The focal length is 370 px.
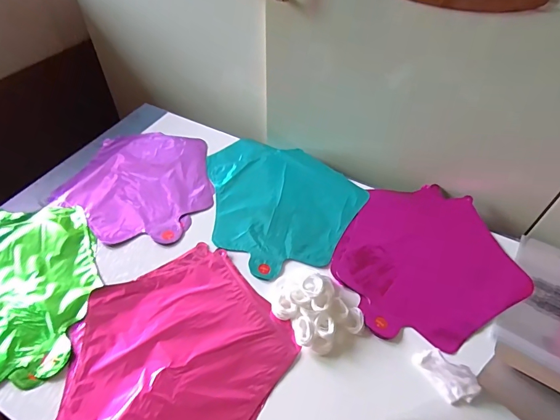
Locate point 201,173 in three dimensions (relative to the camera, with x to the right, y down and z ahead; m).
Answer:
(-0.127, -0.058, 0.605)

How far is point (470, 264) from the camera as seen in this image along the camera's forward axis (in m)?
0.498

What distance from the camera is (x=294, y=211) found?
1.818ft

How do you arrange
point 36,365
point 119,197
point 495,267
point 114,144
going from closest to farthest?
point 36,365 < point 495,267 < point 119,197 < point 114,144

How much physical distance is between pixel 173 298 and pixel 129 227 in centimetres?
13.8

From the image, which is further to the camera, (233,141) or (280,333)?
(233,141)

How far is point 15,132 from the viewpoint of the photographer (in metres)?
0.971

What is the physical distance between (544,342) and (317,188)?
40.9 centimetres

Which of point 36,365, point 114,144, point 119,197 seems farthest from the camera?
point 114,144

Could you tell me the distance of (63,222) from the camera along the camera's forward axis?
20.64 inches

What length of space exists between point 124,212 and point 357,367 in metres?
0.383

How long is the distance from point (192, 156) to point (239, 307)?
0.964 ft

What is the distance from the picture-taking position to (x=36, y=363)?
0.399m

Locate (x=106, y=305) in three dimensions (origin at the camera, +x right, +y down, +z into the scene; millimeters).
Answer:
(-206, 114, 442)

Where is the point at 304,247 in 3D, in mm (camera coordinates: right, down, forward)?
(34, 51, 509)

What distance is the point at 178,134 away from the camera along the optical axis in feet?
2.262

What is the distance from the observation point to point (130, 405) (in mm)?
371

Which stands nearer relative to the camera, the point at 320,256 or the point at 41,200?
the point at 320,256

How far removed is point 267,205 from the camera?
56.0 cm

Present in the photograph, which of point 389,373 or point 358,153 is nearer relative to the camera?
point 389,373

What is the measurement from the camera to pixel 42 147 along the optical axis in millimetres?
1048

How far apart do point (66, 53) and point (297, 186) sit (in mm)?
808

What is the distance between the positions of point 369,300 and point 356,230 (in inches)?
4.44
